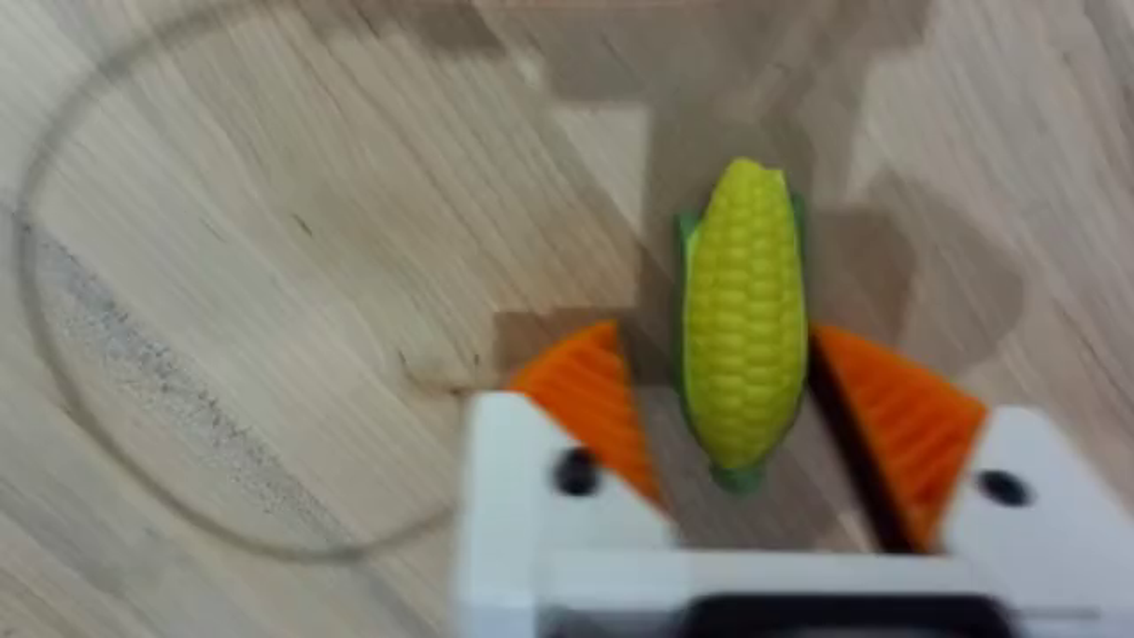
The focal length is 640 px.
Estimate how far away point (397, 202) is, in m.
0.189
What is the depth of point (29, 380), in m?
0.208
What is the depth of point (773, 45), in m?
0.175
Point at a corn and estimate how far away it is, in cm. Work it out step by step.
Position in the image: (745, 319)
Endpoints: (738, 158), (748, 489)
Span in pixels = √((748 − 738)² + (489 − 158)²) = 331 px
Physical span ≈ 9.5 cm
Distance = focal length × physical span ÷ span in pixels = 640 × 9.5 ÷ 331 = 18.4 cm
